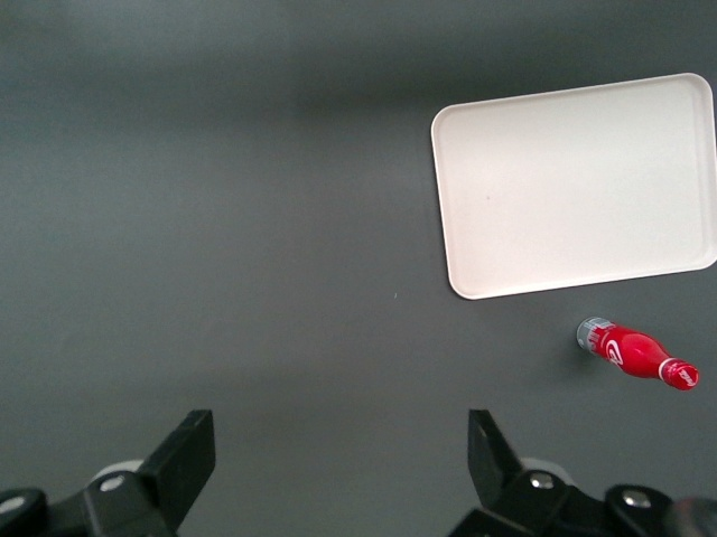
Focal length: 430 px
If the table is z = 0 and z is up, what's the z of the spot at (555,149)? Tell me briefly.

Relative to the table, the height of the spot at (555,149) is 0.0 inches.

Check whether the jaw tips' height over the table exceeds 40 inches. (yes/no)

no

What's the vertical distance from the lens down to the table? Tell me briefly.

The lens's height over the table is 23.7 inches.

